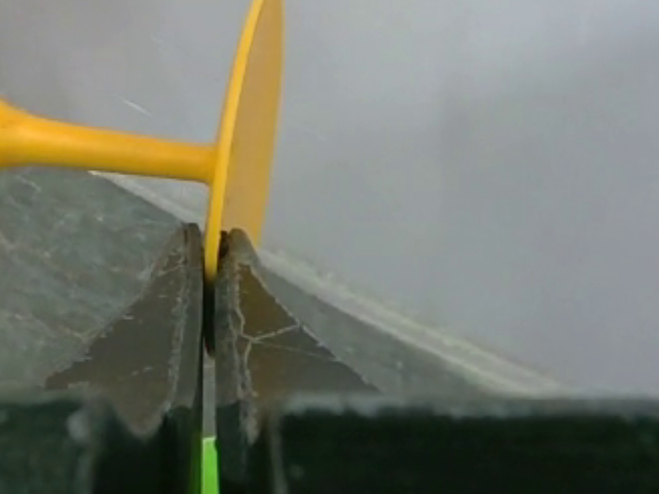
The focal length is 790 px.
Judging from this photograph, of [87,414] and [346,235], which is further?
[346,235]

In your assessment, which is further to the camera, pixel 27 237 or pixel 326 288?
pixel 326 288

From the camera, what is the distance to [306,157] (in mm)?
547

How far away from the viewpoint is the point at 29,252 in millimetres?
568

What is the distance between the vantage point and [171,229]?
2.055 ft

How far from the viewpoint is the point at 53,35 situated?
0.536 meters

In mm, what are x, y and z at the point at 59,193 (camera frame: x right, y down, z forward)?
(-215, -42, 603)

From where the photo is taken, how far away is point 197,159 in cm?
15.5

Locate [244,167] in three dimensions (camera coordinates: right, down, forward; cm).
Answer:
(-1.8, -1.7, 16.4)

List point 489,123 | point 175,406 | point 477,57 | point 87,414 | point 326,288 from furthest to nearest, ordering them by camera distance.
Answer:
point 326,288
point 489,123
point 477,57
point 175,406
point 87,414

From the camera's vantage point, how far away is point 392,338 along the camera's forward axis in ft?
2.142

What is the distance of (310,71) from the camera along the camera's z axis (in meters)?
0.489

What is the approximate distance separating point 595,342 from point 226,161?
52.7 centimetres

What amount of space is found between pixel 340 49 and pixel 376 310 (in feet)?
0.813

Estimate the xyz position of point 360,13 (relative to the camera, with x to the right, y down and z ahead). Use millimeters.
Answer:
(18, -135, 446)

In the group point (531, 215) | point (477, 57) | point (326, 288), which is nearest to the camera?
point (477, 57)

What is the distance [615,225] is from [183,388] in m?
0.480

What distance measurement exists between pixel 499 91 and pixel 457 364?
272 mm

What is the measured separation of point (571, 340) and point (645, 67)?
0.832 ft

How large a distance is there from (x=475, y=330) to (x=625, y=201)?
0.185m

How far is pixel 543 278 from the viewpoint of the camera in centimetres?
57.3

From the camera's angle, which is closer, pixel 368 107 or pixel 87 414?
pixel 87 414

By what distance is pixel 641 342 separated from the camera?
598mm
